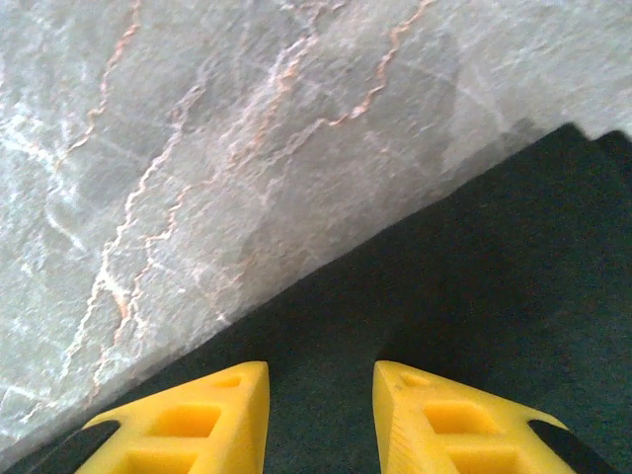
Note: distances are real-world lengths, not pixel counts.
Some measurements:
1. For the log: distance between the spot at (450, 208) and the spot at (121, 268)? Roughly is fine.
approximately 8 cm
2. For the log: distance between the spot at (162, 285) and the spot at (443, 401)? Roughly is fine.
approximately 7 cm
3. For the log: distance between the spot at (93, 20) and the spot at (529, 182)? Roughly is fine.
approximately 10 cm
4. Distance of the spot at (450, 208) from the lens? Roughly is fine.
approximately 8 cm
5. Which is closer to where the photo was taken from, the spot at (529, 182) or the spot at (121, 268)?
the spot at (529, 182)
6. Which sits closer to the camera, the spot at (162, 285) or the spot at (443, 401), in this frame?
the spot at (443, 401)
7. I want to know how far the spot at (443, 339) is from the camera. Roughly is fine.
approximately 9 cm
